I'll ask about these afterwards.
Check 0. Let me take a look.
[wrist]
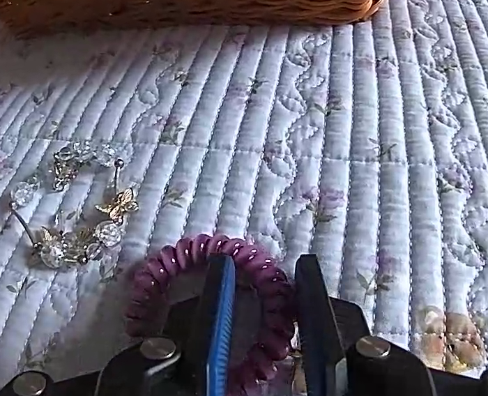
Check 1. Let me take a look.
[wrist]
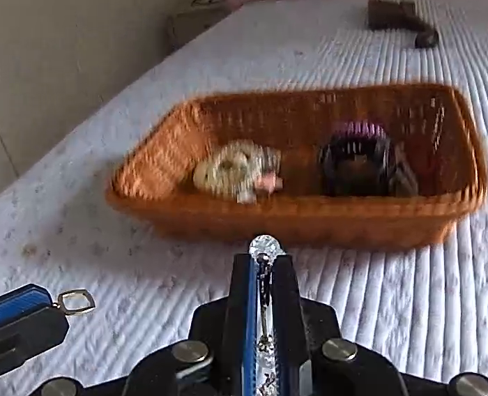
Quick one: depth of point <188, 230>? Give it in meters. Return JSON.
{"answer_m": 0.347}

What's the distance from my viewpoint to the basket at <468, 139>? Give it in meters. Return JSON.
{"answer_m": 0.283}

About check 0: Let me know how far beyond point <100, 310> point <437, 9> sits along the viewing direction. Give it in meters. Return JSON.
{"answer_m": 0.078}

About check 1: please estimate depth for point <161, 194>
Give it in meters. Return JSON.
{"answer_m": 0.384}

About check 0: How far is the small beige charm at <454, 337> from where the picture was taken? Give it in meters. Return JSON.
{"answer_m": 0.111}

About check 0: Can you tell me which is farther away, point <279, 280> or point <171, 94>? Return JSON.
{"answer": "point <171, 94>"}

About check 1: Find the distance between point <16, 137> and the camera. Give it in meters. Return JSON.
{"answer_m": 1.214}

